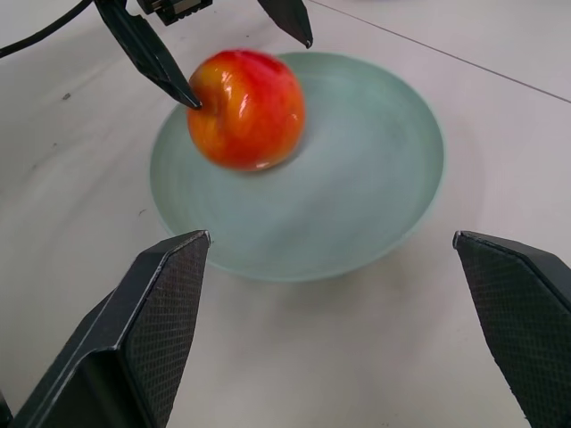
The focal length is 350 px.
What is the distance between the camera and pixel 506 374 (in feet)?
0.260

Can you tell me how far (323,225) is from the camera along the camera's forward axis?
227 millimetres

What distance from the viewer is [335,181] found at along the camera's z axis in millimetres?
244

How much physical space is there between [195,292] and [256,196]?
0.512 ft

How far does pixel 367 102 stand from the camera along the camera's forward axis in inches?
10.40

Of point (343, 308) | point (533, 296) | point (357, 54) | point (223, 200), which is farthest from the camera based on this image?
point (357, 54)

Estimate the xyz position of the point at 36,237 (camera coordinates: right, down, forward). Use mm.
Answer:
(-183, 18, 258)

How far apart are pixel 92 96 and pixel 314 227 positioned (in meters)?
0.266

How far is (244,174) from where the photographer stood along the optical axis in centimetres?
25.3

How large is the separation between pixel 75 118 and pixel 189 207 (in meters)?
0.183

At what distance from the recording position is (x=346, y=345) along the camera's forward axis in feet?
0.622

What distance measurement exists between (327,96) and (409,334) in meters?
0.183

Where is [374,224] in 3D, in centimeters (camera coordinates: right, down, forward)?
(5.8, 0.7, 21.9)

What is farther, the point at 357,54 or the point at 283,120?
the point at 357,54

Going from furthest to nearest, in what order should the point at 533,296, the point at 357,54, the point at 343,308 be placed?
the point at 357,54 → the point at 343,308 → the point at 533,296

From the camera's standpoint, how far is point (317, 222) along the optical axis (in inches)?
9.01

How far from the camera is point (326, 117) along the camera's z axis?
0.889ft

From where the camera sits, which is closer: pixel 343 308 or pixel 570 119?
pixel 343 308

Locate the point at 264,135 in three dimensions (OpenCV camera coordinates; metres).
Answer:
(-0.010, -0.047, 0.213)

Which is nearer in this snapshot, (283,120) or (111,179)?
(283,120)

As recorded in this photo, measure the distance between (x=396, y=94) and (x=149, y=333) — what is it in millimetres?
240

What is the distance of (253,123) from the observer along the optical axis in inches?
8.17
